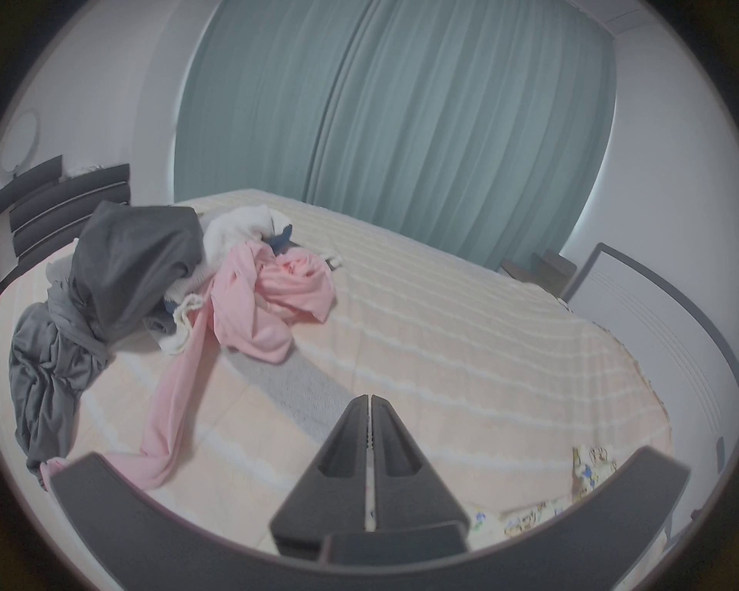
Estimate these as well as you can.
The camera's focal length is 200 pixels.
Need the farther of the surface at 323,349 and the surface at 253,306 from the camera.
Comparing the surface at 253,306 and the surface at 323,349, the more distant object is the surface at 323,349.
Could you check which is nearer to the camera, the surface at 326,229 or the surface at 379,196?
Of the two, the surface at 326,229 and the surface at 379,196, the one nearest the camera is the surface at 326,229.
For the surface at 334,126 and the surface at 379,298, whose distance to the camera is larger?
Looking at the surface at 334,126 and the surface at 379,298, the one further back is the surface at 334,126.
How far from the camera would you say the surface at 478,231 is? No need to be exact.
The surface at 478,231 has a depth from the camera of 1106 millimetres.
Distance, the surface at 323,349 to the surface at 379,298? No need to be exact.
The distance from the surface at 323,349 to the surface at 379,298 is 182 millimetres.
